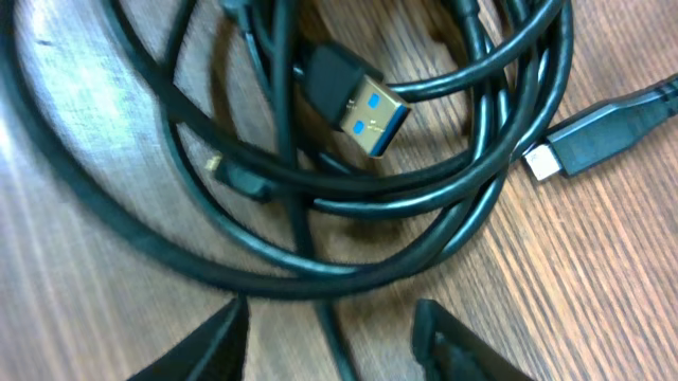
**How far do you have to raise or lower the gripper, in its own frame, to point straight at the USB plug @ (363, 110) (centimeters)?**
Up by 5.5 cm.

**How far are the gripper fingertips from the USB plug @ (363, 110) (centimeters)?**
5.6 cm.

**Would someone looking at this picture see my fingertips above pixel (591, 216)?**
No.

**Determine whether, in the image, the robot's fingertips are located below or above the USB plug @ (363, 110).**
Below.

